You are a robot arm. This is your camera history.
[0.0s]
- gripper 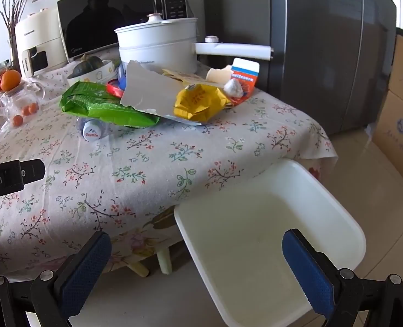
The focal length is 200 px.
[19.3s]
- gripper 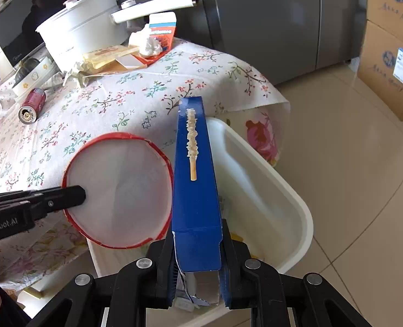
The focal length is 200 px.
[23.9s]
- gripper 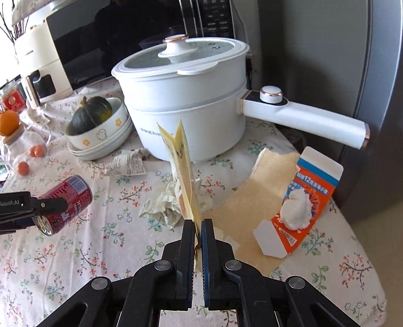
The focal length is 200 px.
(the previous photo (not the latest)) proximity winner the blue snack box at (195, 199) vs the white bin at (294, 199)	blue snack box
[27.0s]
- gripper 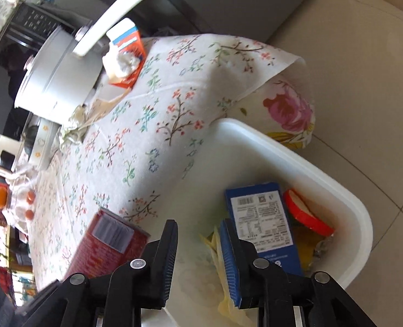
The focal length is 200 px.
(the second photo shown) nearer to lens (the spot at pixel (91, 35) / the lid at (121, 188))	lid at (121, 188)
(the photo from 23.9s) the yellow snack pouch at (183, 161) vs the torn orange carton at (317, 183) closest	yellow snack pouch
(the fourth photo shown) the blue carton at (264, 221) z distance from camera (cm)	29.0
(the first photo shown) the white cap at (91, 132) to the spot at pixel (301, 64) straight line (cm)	57.5
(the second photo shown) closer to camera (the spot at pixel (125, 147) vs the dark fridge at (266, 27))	spot at pixel (125, 147)
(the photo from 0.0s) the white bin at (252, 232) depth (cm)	41.3
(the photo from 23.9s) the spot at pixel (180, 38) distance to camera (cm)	28.8
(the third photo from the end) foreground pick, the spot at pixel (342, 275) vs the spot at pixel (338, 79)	spot at pixel (342, 275)
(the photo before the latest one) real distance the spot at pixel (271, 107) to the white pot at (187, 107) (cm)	12.4
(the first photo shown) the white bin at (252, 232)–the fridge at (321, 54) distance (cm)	57.3
